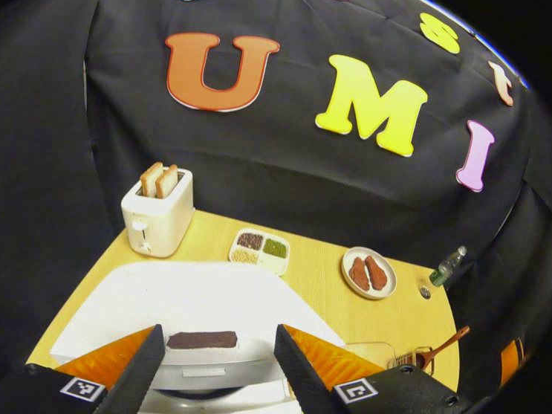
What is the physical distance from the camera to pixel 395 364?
0.365m

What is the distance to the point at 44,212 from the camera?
0.475 metres

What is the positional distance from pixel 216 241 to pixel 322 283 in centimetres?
29.9

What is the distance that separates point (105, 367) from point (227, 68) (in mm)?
733

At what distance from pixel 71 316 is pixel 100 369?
433mm

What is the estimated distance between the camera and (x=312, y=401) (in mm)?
70

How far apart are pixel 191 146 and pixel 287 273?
0.510m

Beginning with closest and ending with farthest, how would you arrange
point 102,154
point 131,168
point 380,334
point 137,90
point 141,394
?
point 141,394, point 380,334, point 137,90, point 102,154, point 131,168

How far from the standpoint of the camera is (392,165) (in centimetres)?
69.6

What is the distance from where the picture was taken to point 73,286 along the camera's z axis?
64.7 centimetres

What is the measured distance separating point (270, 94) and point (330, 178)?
335mm

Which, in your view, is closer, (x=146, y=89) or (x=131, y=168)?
(x=146, y=89)

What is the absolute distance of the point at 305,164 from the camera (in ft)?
2.341

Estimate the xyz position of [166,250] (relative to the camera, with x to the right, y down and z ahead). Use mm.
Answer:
(-251, 111, 496)

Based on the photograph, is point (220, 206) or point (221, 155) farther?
point (220, 206)

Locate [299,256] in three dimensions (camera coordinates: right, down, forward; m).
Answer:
(0.066, 0.146, 0.620)

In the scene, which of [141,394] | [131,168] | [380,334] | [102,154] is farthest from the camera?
[131,168]

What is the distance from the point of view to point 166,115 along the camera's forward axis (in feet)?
2.039

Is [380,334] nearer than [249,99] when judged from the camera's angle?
Yes

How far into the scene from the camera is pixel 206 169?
720 mm

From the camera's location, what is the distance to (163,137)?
65.9cm

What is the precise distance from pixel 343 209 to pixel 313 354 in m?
0.717

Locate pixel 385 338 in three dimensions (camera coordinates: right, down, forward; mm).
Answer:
(280, 333, 439)
